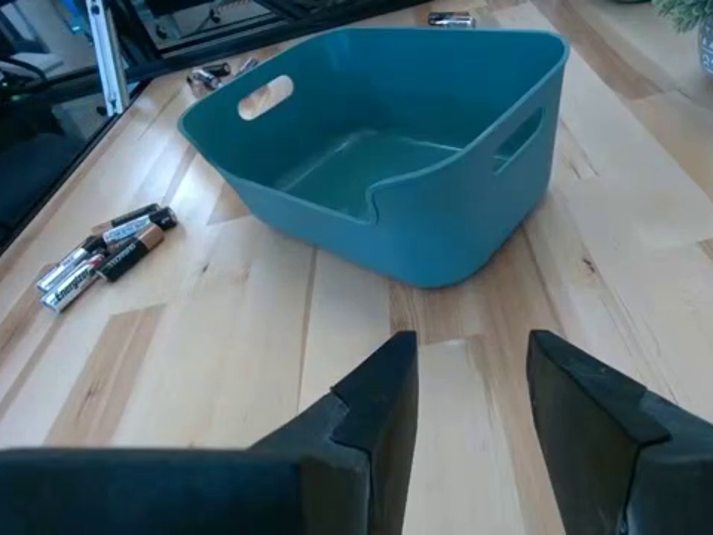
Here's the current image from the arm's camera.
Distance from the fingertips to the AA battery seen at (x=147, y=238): twelve inches.
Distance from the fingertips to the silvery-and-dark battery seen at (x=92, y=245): thirteen inches.
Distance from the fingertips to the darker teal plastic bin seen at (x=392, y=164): ten inches.
